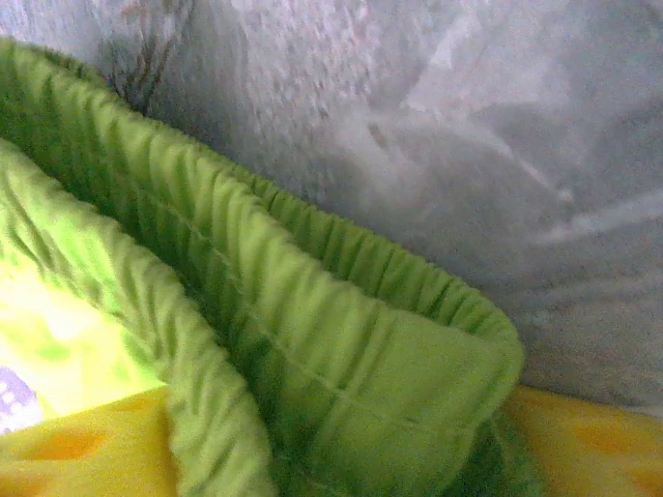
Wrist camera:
1. At what distance from the camera does point x=372, y=406 appear in cm? No need to be exact. Don't use digits.
Seven centimetres
2. Work out how far the table at x=466, y=155 is from the camera's viewpoint. (Unit: cm) No need to be exact. Don't use digits.
Seven centimetres
3. Give me the range from the camera to point x=269, y=373. (Unit: cm) No need to be exact. Don't use digits.
Eight centimetres
4. How far into the scene is point x=390, y=240, counting from the camera in cm? No need to be exact. Don't use digits.
Nine centimetres
5. Can you estimate how far point x=370, y=200 is from the table at x=466, y=155 in cm? No need to be exact. Don't use digits.
Two centimetres
6. Compute the depth of point x=258, y=323 in camera coordinates. (Unit: cm) No need to be exact. Don't use digits.
Eight centimetres
7. How far away does point x=386, y=412 sit from the point where this was shot in cm? No need to be exact. Don't use digits.
Seven centimetres
